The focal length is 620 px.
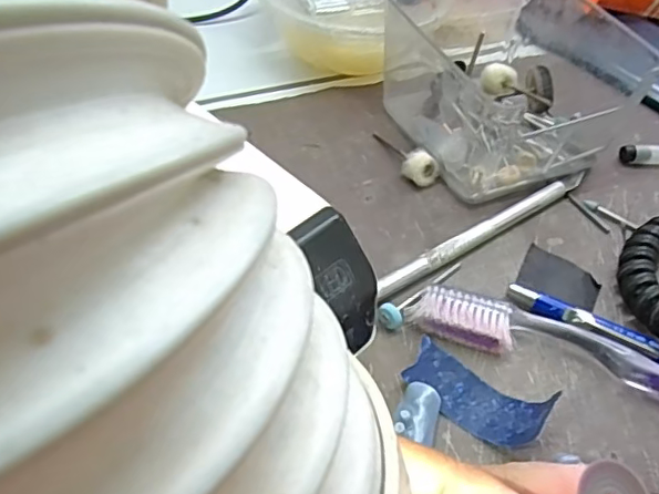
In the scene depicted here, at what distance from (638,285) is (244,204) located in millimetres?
229

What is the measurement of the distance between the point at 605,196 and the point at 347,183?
0.13 m

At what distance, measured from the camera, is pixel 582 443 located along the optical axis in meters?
0.21

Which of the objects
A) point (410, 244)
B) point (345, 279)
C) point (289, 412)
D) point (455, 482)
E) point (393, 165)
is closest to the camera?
point (289, 412)

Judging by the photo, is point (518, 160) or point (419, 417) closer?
point (419, 417)

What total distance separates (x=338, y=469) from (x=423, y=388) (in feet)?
0.48

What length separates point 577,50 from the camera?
1.208ft

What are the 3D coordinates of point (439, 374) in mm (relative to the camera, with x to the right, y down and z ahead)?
(40, 46, 225)

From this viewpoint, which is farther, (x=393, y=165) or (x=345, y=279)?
(x=393, y=165)

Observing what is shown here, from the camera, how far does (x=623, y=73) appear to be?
1.166 feet

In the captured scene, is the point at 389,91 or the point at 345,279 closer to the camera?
the point at 345,279

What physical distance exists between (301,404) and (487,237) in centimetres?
21.6

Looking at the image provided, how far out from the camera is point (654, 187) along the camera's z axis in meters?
0.30

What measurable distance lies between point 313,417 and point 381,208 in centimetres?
22.0

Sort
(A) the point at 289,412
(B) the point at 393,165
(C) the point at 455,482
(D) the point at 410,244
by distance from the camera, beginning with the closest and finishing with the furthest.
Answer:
(A) the point at 289,412, (C) the point at 455,482, (D) the point at 410,244, (B) the point at 393,165

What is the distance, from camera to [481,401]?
221 mm

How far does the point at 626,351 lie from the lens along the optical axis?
8.99 inches

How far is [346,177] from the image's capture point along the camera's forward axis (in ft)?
0.95

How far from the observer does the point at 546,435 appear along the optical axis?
21.6 cm

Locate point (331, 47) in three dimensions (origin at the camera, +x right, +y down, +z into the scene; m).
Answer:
(0.001, -0.105, 0.327)

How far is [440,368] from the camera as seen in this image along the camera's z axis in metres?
0.23

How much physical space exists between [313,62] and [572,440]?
22.7cm

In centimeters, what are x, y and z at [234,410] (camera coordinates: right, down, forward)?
(-0.8, 1.4, 5.2)
